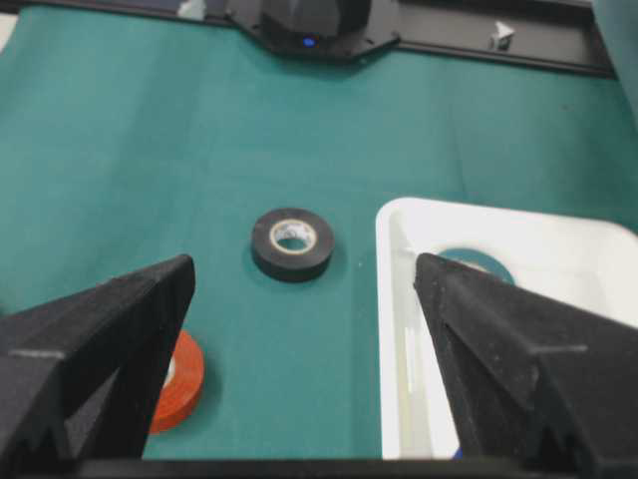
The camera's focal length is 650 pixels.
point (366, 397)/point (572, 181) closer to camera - point (366, 397)
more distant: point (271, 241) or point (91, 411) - point (271, 241)
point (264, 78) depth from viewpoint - 672 millimetres
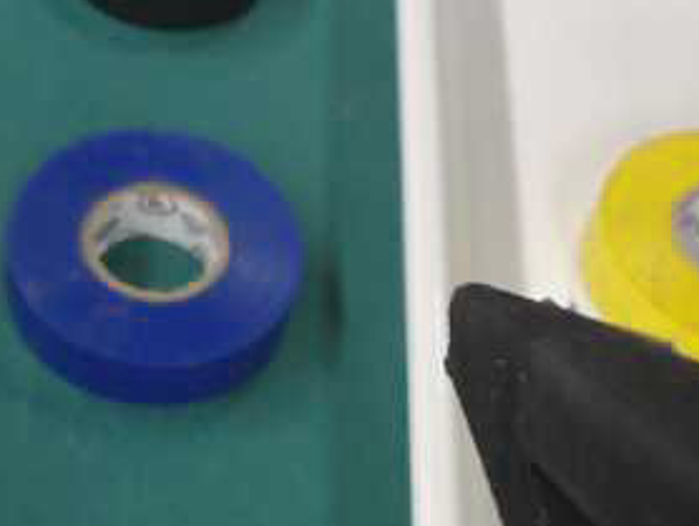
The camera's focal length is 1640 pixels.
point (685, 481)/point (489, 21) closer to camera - point (685, 481)
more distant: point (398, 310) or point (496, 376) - point (398, 310)
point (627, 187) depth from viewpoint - 433 millimetres
